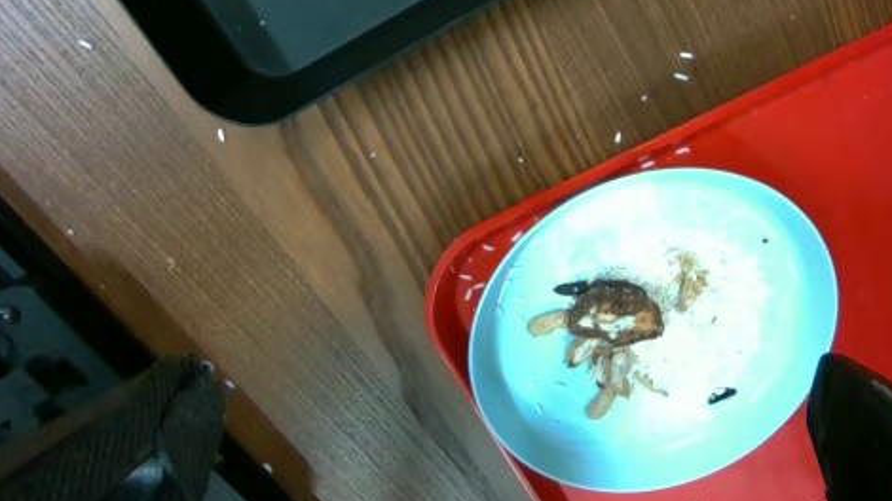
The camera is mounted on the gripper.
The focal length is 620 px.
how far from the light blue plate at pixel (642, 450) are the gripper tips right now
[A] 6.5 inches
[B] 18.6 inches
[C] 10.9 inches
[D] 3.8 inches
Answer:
C
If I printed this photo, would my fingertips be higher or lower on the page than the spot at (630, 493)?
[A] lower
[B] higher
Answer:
B
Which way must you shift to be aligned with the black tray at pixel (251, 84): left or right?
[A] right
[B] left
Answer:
B
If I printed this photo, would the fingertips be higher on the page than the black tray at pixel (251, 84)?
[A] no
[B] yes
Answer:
A
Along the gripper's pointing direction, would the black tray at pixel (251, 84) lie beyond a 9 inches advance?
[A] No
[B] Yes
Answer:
A
